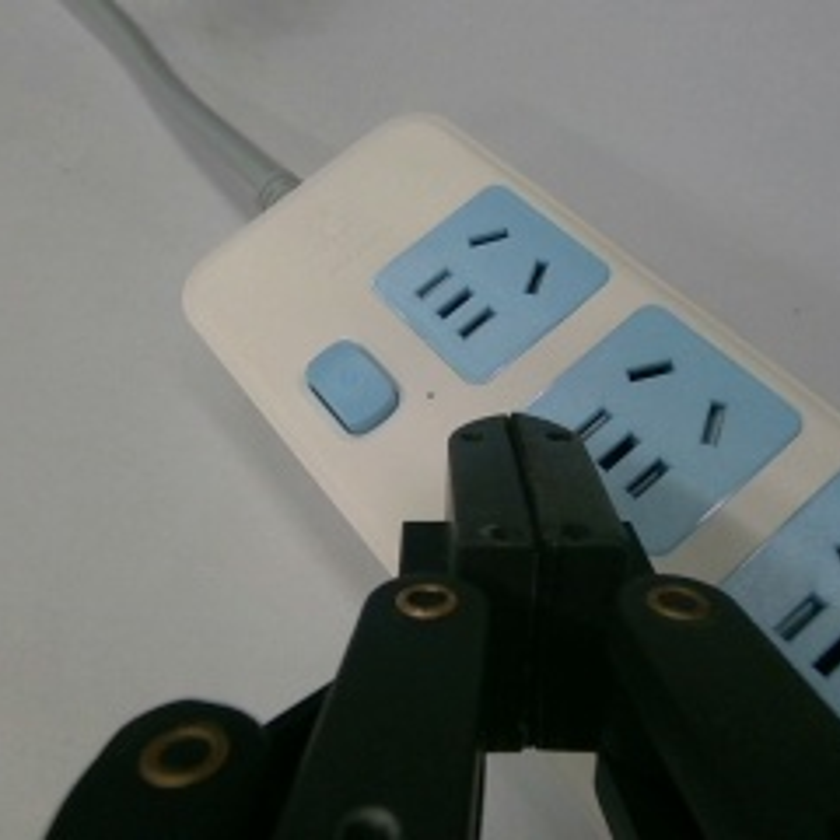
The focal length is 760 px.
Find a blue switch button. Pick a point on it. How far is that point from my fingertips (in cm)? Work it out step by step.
Where the fingertips would meet: pixel (489, 464), depth ≈ 11.2 cm
Blue switch button: pixel (355, 383), depth ≈ 13.7 cm
Forward = object depth - fingertip depth = 13.7 - 11.2 = 2.5 cm
Right of the fingertips ≈ -2.2 cm
Down from the fingertips ≈ -1.3 cm
Distance = sqrt(forward^2 + right^2 + down^2) = sqrt(2.5^2 + (-2.2)^2 + (-1.3)^2) = 3.6 cm
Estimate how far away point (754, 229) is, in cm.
16.9
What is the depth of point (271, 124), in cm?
21.7
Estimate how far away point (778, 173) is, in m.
0.174
